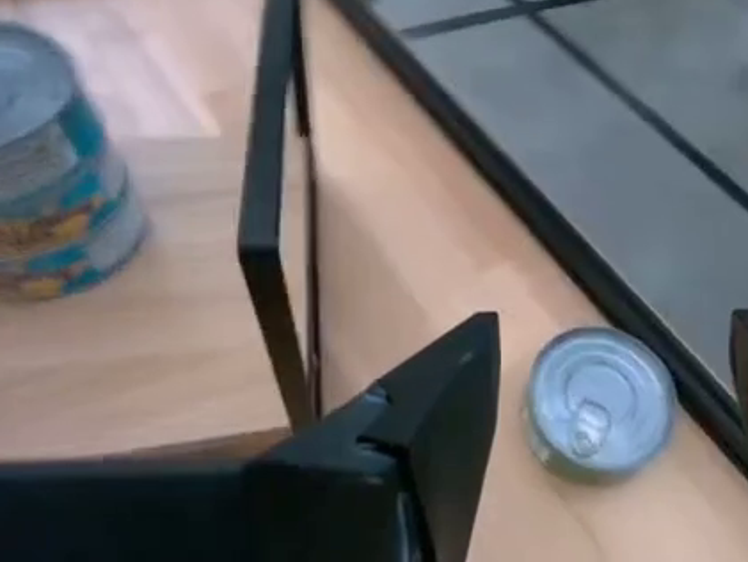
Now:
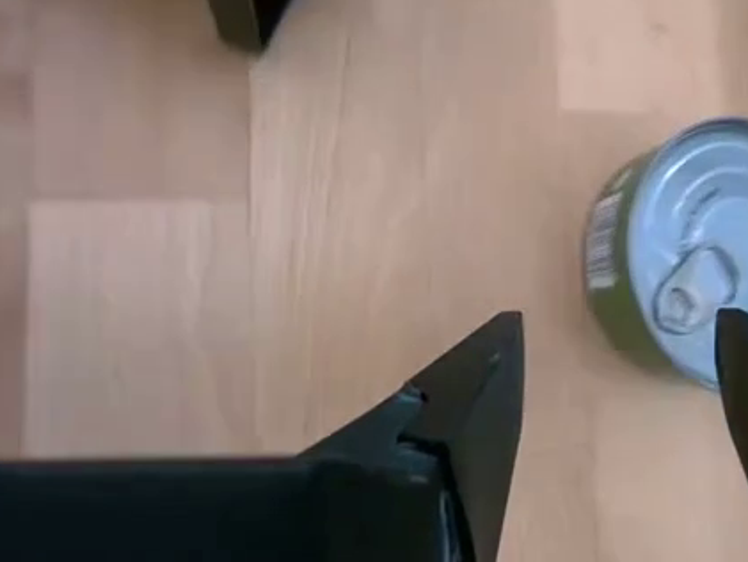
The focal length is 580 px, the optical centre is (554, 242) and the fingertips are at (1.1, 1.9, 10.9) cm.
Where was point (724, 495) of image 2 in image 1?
[696, 546]
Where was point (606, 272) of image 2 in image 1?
[544, 449]
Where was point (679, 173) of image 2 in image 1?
[549, 370]
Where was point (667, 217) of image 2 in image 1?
[553, 398]
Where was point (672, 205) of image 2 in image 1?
[553, 389]
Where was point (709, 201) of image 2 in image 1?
[572, 378]
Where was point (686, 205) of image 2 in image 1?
[560, 386]
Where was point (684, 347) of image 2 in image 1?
[599, 460]
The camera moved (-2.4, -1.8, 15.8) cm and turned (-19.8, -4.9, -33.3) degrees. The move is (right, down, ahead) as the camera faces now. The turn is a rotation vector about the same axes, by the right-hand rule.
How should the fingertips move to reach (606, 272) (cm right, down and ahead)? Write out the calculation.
In image 1: (544, 449)
Lens distortion: small
Corrected for the turn = (544, 449) rotated by (19.8, 4.9, 33.3) degrees = (540, 227)
Parallax in x = 540 - 606 = -66 px
Pixels from centre = 540 - 554 = -14 px
Depth = (focal length * move right - pixels from centre * move ahead) / parallax = (580 * (-2.4) - (-14) * 15.8) / (-66) = (-1392 - (-221.2)) / (-66) = -1170.8 / (-66) = 17.7 cm
Right of the camera = (x - centre x) * depth / focal length = (606 - 554) * 17.7 / 580 = 1.6 cm
Down from the camera = (y - centre y) * depth / focal length = (272 - 242) * 17.7 / 580 = 0.9 cm
Offset = (right, down, depth) - fingertips = (1.6, 0.9, 17.7) - (1.1, 1.9, 10.9) = (0.5, -1.0, 6.8) cm
Between the fingers? no
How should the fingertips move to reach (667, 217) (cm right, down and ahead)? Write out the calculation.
In image 1: (553, 398)
Lens distortion: small
Corrected for the turn = (553, 398) rotated by (19.8, 4.9, 33.3) degrees = (573, 193)
Parallax in x = 573 - 667 = -94 px
Pixels from centre = 573 - 554 = 19 px
Depth = (focal length * move right - pixels from centre * move ahead) / parallax = (580 * (-2.4) - 19 * 15.8) / (-94) = (-1392 - 300.2) / (-94) = -1692.2 / (-94) = 18.0 cm
Right of the camera = (x - centre x) * depth / focal length = (667 - 554) * 18.0 / 580 = 3.5 cm
Down from the camera = (y - centre y) * depth / focal length = (217 - 242) * 18.0 / 580 = -0.8 cm
Offset = (right, down, depth) - fingertips = (3.5, -0.8, 18.0) - (1.1, 1.9, 10.9) = (2.4, -2.7, 7.1) cm
Between the fingers? no
